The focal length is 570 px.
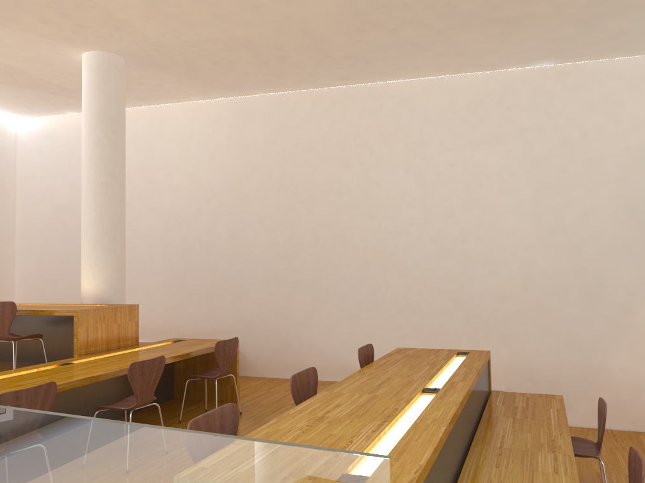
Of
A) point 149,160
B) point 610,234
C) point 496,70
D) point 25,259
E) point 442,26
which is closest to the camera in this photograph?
point 442,26

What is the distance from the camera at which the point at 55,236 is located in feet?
26.6

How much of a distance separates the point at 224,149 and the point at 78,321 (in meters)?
3.19

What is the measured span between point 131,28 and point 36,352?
11.0 feet

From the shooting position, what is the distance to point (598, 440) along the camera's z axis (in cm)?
373

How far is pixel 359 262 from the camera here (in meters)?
6.47

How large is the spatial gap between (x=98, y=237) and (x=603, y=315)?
5.04 meters

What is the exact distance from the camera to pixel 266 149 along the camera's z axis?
6954 mm

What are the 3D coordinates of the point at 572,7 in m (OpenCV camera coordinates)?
(2.04, -1.92, 4.64)

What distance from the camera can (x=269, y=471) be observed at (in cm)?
166

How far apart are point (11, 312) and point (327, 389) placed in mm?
2969

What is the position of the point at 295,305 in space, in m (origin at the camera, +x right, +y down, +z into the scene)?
(-0.32, 0.76, 6.73)

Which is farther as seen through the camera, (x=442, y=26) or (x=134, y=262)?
(x=134, y=262)

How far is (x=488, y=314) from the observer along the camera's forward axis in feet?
19.5

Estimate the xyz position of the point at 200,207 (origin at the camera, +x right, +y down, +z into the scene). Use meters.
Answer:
(-1.56, -0.43, 7.26)

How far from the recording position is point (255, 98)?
7041 mm

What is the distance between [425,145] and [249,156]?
219 cm

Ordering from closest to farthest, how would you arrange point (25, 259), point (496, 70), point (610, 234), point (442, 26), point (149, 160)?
1. point (442, 26)
2. point (610, 234)
3. point (496, 70)
4. point (149, 160)
5. point (25, 259)

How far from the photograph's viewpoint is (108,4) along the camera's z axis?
16.0 feet

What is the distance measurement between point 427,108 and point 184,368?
3.80m

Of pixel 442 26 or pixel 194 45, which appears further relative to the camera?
pixel 194 45

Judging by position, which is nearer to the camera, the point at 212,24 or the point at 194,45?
the point at 212,24

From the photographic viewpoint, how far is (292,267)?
6.77 metres
